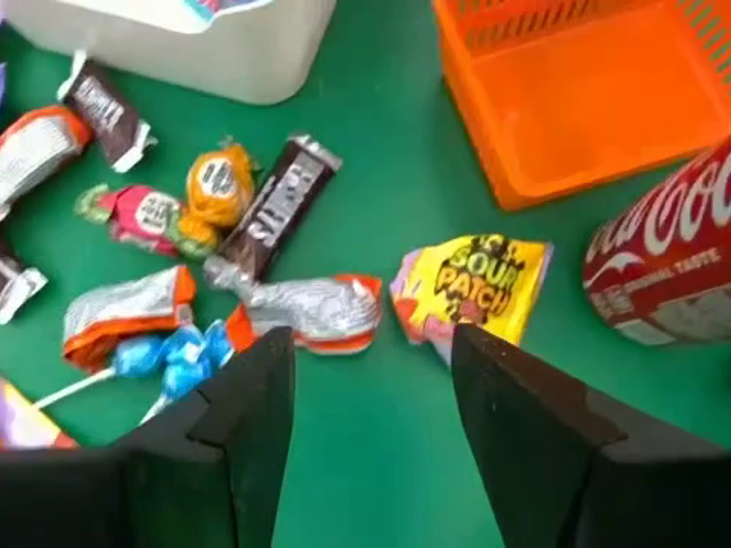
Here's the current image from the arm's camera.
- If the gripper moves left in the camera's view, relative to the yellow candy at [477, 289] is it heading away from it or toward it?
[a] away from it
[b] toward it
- a
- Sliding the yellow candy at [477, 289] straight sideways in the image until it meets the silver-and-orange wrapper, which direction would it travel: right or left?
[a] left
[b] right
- a
